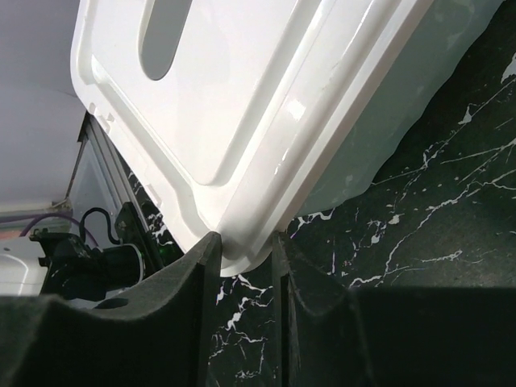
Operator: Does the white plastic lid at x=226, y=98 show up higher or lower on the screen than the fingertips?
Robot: higher
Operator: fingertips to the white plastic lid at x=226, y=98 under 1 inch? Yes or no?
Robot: no
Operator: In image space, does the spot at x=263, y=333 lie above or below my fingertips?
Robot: below
